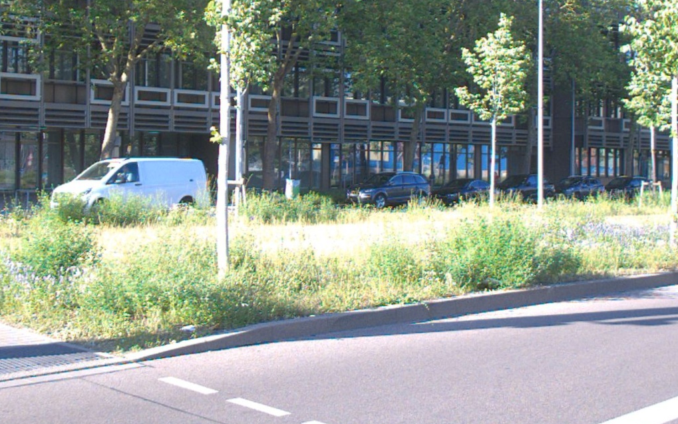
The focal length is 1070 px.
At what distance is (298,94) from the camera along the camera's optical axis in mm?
63308

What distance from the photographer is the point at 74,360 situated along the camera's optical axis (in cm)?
757

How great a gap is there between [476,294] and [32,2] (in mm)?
33316

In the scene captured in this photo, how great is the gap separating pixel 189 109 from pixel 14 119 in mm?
10946

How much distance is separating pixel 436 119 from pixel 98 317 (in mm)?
61206

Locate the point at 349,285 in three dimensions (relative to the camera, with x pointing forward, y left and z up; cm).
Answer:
(1115, -11, -72)

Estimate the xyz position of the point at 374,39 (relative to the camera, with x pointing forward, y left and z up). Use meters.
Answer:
(48.00, -1.60, 7.36)

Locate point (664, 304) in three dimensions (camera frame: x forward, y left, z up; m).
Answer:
(12.30, -3.61, -0.97)

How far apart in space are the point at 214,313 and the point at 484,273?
4.01 metres

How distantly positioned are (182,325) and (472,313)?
3.33 m

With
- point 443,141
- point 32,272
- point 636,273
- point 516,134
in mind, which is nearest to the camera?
point 32,272

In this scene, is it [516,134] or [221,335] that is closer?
[221,335]

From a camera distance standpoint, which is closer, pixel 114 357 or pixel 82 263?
pixel 114 357

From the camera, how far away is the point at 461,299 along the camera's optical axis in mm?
10990

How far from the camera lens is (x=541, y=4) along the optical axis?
65771 millimetres

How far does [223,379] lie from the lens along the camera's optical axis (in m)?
7.36

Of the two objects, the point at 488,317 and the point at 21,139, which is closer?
the point at 488,317

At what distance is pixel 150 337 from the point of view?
27.7 feet

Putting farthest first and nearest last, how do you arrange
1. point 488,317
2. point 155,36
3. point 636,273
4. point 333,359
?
point 155,36 → point 636,273 → point 488,317 → point 333,359

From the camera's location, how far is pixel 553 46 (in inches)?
2694

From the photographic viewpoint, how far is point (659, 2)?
17.9m

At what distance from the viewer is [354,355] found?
8399 mm

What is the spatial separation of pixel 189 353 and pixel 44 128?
45.8m
